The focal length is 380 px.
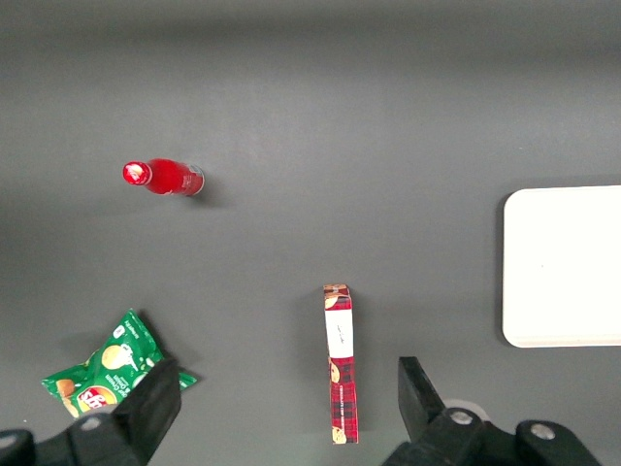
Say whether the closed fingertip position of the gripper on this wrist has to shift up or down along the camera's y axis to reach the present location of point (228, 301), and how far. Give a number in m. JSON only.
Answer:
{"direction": "down", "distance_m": 0.058}

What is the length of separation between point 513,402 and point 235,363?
19.38 inches

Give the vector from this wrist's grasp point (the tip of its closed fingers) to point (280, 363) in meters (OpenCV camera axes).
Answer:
(-0.045, 0.169, 0.500)

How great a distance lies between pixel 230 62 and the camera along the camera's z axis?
0.613m

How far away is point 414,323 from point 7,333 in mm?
730

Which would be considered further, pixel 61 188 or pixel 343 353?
pixel 61 188

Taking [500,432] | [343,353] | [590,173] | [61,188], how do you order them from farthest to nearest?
1. [61,188]
2. [590,173]
3. [343,353]
4. [500,432]

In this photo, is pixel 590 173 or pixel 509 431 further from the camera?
pixel 509 431

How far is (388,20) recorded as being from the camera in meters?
0.595

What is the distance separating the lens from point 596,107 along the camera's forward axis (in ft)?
1.951

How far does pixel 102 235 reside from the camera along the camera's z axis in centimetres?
65.3

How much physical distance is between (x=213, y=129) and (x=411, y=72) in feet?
1.102

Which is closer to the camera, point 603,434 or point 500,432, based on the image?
point 500,432

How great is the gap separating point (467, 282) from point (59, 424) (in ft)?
2.565

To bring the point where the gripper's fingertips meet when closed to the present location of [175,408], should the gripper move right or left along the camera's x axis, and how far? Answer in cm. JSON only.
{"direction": "left", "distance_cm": 4.1}

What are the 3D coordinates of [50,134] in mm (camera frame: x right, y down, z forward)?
(-448, -177, 638)

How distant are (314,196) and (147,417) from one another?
52.9 centimetres

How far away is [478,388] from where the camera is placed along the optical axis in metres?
0.651

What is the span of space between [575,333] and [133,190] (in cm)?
78.8

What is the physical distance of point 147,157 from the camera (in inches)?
25.01

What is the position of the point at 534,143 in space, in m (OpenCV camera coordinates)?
(0.357, -0.153, 0.605)

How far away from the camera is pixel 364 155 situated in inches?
24.38

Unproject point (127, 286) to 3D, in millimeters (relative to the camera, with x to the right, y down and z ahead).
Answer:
(-328, 86, 661)

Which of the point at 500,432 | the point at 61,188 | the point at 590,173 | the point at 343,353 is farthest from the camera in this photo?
the point at 61,188

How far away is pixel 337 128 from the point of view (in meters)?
0.616

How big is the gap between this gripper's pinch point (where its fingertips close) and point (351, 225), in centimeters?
48.1

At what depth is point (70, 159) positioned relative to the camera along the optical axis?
64.1cm
